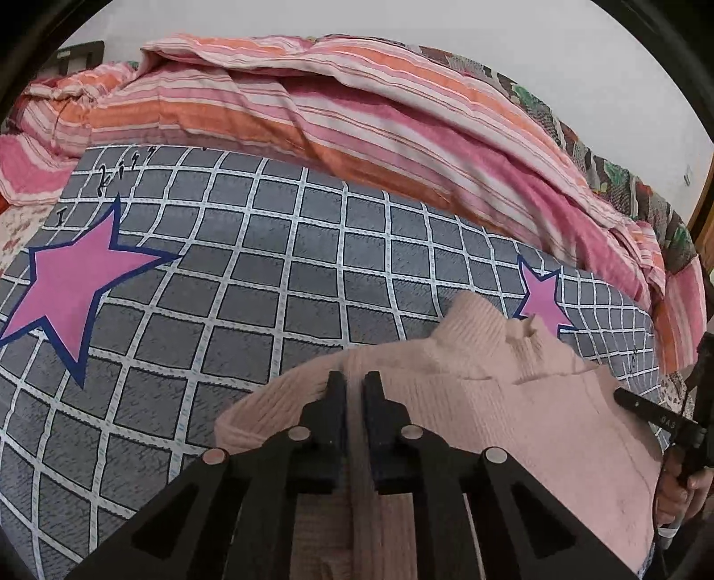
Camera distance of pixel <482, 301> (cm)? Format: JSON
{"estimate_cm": 19.4}
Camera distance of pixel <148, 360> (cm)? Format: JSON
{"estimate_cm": 11.6}
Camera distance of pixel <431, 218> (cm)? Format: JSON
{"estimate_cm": 26.6}
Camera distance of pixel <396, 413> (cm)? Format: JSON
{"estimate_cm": 9.0}
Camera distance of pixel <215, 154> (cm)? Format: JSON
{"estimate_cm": 21.7}
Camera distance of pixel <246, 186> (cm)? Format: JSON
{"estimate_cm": 21.8}
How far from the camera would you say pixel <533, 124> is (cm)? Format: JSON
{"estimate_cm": 26.4}
